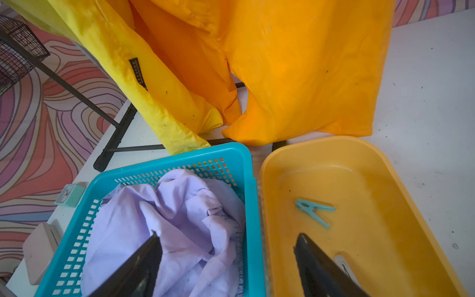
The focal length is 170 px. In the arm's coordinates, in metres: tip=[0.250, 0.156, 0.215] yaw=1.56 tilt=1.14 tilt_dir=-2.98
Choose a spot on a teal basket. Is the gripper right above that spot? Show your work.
Teal basket: pixel (254, 231)
Spot straight below the gripper: (269, 263)
Offset right in the picture ≈ -0.008 m
Offset up in the picture ≈ 0.027 m
Picture right, in the arm's axes = (cos(yaw), sin(yaw)) = (cos(1.56), sin(1.56)) = (0.011, 1.000)
Picture up, in the arm's axes = (-sin(yaw), cos(yaw)) = (-1.000, 0.011)
Move = offset right × picture right + offset up × picture up = -0.008 × (0.011, 1.000) + 0.027 × (-1.000, 0.011) = (-0.027, -0.008) m
Goal = tip + move = (0.250, 0.156) + (-0.027, -0.008) = (0.223, 0.148) m
Distance to move = √((-0.027)² + (-0.008)²) = 0.028 m
Lined up (within 0.02 m)? 0.028 ≥ 0.02, so no
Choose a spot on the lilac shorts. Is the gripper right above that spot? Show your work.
Lilac shorts: pixel (180, 218)
Spot straight below the gripper: (269, 263)
Offset right in the picture ≈ -0.128 m
Offset up in the picture ≈ 0.057 m
Picture right, in the arm's axes = (cos(yaw), sin(yaw)) = (cos(1.56), sin(1.56)) = (0.011, 1.000)
Picture up, in the arm's axes = (-sin(yaw), cos(yaw)) = (-1.000, 0.011)
Move = offset right × picture right + offset up × picture up = -0.128 × (0.011, 1.000) + 0.057 × (-1.000, 0.011) = (-0.058, -0.127) m
Goal = tip + move = (0.250, 0.156) + (-0.058, -0.127) = (0.192, 0.029) m
Distance to move = √((-0.058)² + (-0.127)²) = 0.140 m
Lined up (within 0.02 m)? 0.140 ≥ 0.02, so no
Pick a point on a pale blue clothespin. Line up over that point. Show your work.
Pale blue clothespin: pixel (310, 207)
Spot straight below the gripper: (269, 263)
Offset right in the picture ≈ 0.066 m
Offset up in the picture ≈ 0.074 m
Picture right, in the arm's axes = (cos(yaw), sin(yaw)) = (cos(1.56), sin(1.56)) = (0.011, 1.000)
Picture up, in the arm's axes = (-sin(yaw), cos(yaw)) = (-1.000, 0.011)
Move = offset right × picture right + offset up × picture up = 0.066 × (0.011, 1.000) + 0.074 × (-1.000, 0.011) = (-0.073, 0.067) m
Goal = tip + move = (0.250, 0.156) + (-0.073, 0.067) = (0.177, 0.223) m
Distance to move = √((-0.073)² + 0.067²) = 0.099 m
Lined up before moving (within 0.02 m)? 0.099 ≥ 0.02, so no
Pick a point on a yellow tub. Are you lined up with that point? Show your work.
Yellow tub: pixel (385, 167)
Spot straight below the gripper: (269, 263)
Offset right in the picture ≈ 0.161 m
Offset up in the picture ≈ 0.096 m
Picture right, in the arm's axes = (cos(yaw), sin(yaw)) = (cos(1.56), sin(1.56)) = (0.011, 1.000)
Picture up, in the arm's axes = (-sin(yaw), cos(yaw)) = (-1.000, 0.011)
Move = offset right × picture right + offset up × picture up = 0.161 × (0.011, 1.000) + 0.096 × (-1.000, 0.011) = (-0.094, 0.162) m
Goal = tip + move = (0.250, 0.156) + (-0.094, 0.162) = (0.156, 0.318) m
Distance to move = √((-0.094)² + 0.162²) = 0.187 m
Lined up (within 0.02 m)? 0.187 ≥ 0.02, so no
